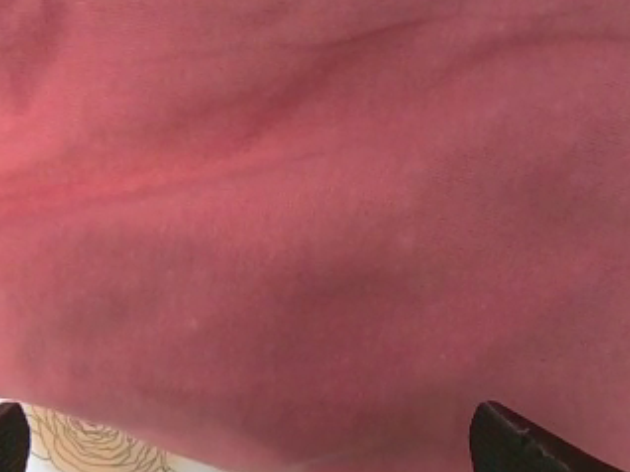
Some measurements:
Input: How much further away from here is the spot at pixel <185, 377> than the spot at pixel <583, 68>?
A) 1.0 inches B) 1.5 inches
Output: A)
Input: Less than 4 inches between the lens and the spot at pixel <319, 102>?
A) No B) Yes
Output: A)
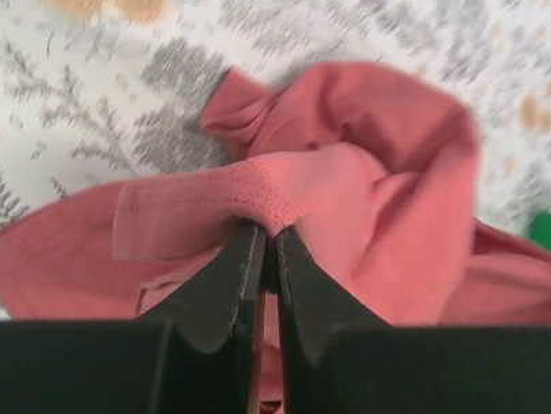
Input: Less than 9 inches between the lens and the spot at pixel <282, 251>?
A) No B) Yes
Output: B)
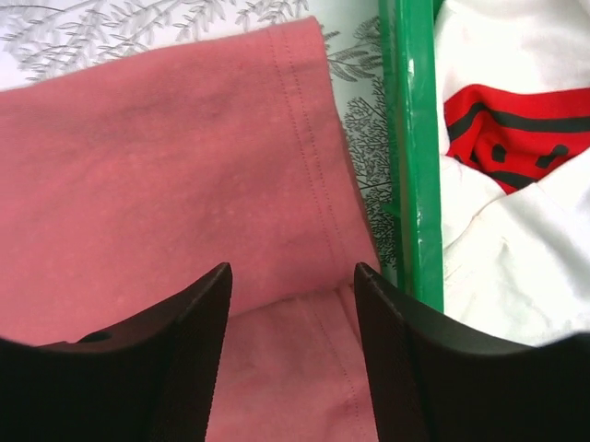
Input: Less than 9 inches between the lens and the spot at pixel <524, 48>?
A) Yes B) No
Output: A)
